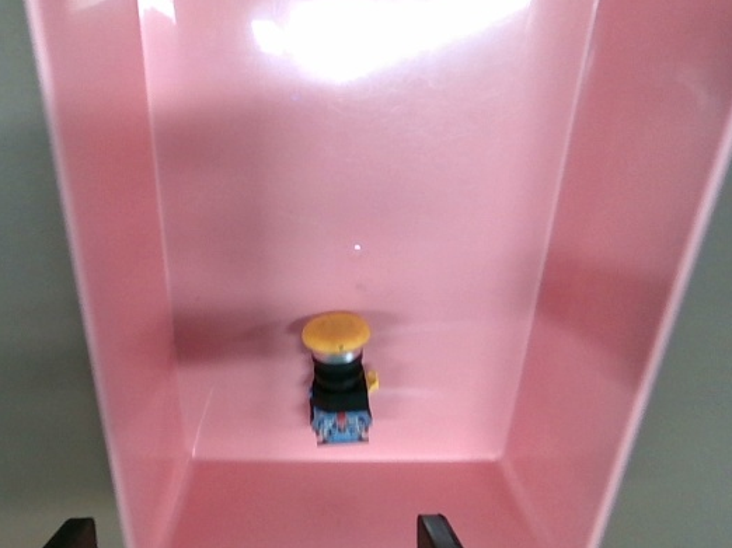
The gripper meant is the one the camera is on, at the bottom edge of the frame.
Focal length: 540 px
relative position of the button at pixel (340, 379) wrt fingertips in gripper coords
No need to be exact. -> 39 millimetres to the right / 13 millimetres up / 150 millimetres forward
